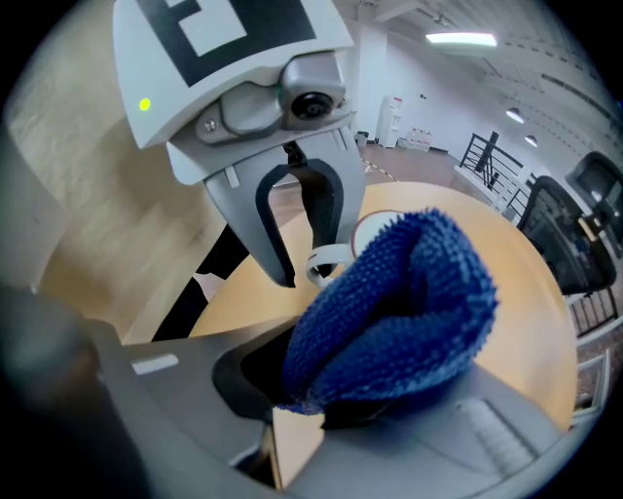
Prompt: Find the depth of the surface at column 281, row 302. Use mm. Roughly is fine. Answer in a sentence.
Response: The surface at column 281, row 302 sits 167 millimeters from the camera.

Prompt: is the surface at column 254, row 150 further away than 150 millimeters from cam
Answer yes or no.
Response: No

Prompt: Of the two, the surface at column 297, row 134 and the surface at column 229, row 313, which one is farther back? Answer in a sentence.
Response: Between the surface at column 297, row 134 and the surface at column 229, row 313, the one lying at greater depth is the surface at column 229, row 313.

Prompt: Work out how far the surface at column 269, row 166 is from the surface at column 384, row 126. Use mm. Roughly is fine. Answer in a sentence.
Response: The surface at column 384, row 126 lies at a distance from the surface at column 269, row 166 of about 4320 millimeters.

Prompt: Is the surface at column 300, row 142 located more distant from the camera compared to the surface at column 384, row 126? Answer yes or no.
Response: No

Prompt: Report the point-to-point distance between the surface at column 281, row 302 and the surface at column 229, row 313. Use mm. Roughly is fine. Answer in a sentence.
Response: The 3D distance between the surface at column 281, row 302 and the surface at column 229, row 313 comes to 68 millimeters.

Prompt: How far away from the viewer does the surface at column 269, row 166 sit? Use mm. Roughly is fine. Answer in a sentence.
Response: Looking through the camera, the surface at column 269, row 166 is about 70 millimeters away.

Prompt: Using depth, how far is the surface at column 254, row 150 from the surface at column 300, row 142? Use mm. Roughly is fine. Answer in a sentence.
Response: Going straight from the surface at column 254, row 150 to the surface at column 300, row 142 covers 25 millimeters.

